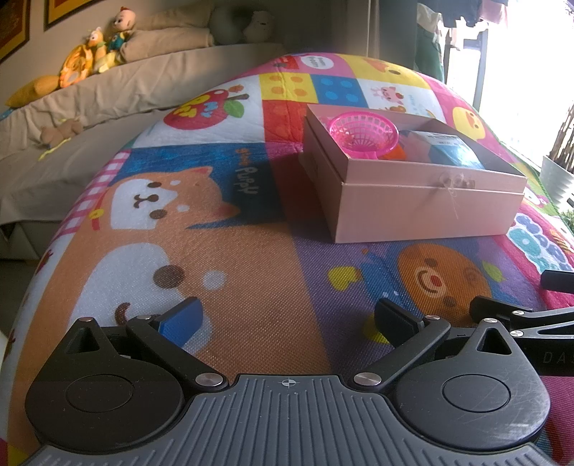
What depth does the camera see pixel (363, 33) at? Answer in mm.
672
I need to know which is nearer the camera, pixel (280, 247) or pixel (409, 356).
pixel (409, 356)
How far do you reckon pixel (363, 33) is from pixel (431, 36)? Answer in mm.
795
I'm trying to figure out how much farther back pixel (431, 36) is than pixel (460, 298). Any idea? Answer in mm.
862
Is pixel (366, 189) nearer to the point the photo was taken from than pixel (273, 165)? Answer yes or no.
Yes
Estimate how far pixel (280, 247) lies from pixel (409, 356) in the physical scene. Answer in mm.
140
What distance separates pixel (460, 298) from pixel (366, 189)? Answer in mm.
104
